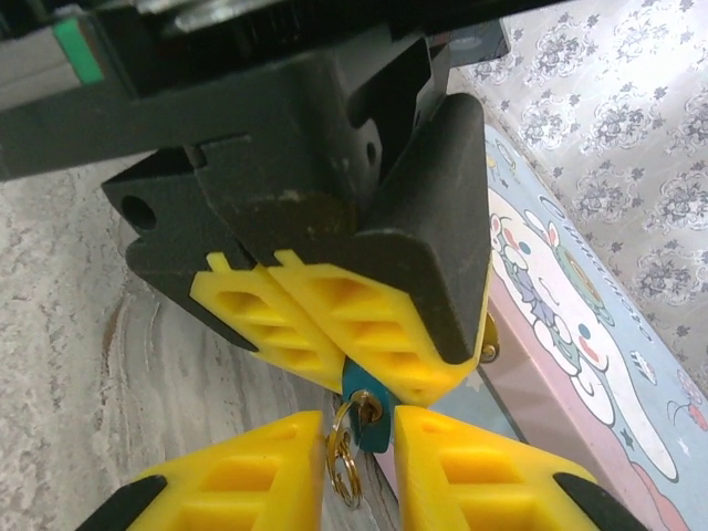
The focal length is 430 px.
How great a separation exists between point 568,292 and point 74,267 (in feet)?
0.564

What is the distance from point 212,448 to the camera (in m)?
0.073

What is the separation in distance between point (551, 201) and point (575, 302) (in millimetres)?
72

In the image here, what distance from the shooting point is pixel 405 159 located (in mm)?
66

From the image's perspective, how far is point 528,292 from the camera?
0.468ft

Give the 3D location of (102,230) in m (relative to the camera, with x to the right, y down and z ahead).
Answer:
(-0.086, -0.012, 0.146)

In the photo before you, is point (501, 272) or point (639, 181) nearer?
point (501, 272)

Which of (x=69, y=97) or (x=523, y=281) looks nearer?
(x=69, y=97)

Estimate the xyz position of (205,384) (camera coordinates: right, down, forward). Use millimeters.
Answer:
(-48, 38, 139)

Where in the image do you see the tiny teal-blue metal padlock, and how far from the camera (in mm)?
(363, 401), 93 mm

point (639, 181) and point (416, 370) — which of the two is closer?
point (416, 370)

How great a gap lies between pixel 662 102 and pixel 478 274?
1.775ft

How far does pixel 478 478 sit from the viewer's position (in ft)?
0.241

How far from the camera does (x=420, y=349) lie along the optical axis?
2.85 inches

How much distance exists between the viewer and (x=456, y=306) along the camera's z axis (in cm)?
6.2

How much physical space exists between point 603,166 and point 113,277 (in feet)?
1.789

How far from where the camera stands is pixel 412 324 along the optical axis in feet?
0.216

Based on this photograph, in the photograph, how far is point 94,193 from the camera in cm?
15.2

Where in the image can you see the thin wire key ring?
(343,471)
